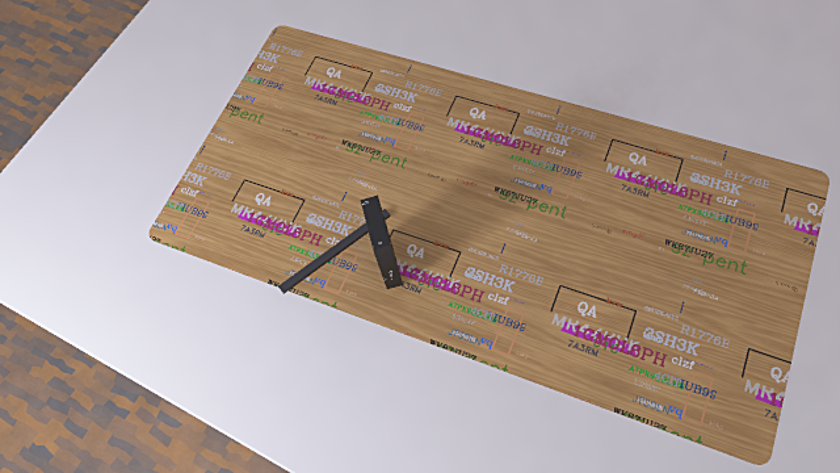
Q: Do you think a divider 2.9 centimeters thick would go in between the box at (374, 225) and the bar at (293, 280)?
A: No
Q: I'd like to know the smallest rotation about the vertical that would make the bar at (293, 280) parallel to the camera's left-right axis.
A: Approx. 38 deg
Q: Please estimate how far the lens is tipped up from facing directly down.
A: Approx. 27 deg
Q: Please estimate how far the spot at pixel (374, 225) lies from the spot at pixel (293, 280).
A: Approx. 13.6 centimeters
